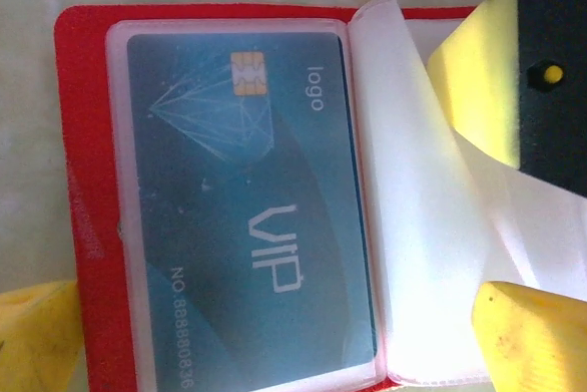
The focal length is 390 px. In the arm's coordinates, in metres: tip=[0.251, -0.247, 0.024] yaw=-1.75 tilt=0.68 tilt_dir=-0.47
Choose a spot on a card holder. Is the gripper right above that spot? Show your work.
Card holder: at (80, 165)
Going straight down, the gripper lands at: (279, 277)
Error right in the picture ≈ -0.047 m
Error up in the picture ≈ 0.026 m
Picture right, in the arm's axes = (cos(yaw), sin(yaw)) = (cos(-1.75), sin(-1.75)) = (-0.178, -0.984)
Picture up, in the arm's axes = (-sin(yaw), cos(yaw)) = (0.984, -0.178)
Move = error right × picture right + error up × picture up = -0.047 × (-0.178, -0.984) + 0.026 × (0.984, -0.178) = (0.034, 0.042) m
Target = tip + move = (0.251, -0.247) + (0.034, 0.042) = (0.285, -0.205) m
Distance to move = √(0.034² + 0.042²) = 0.054 m
Lined up (within 0.02 m)? 0.054 ≥ 0.02, so no
